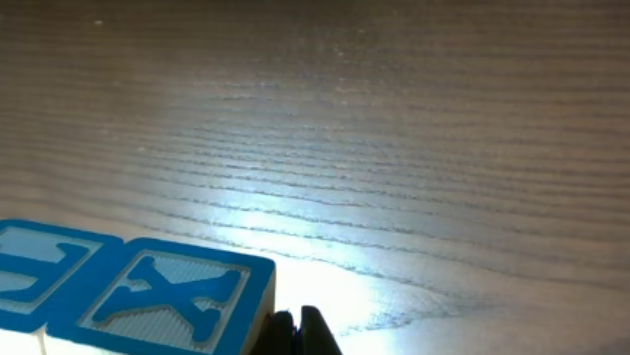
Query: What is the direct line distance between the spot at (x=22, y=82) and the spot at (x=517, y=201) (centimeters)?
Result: Approx. 23.1 centimeters
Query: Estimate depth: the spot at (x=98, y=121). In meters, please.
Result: Approx. 0.216 meters
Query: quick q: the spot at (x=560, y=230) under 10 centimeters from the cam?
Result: No
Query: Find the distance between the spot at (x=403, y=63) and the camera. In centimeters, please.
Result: Approx. 19.1 centimeters
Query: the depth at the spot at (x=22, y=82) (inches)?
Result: Approx. 8.5 inches
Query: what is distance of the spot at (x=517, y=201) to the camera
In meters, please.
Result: Approx. 0.199 meters
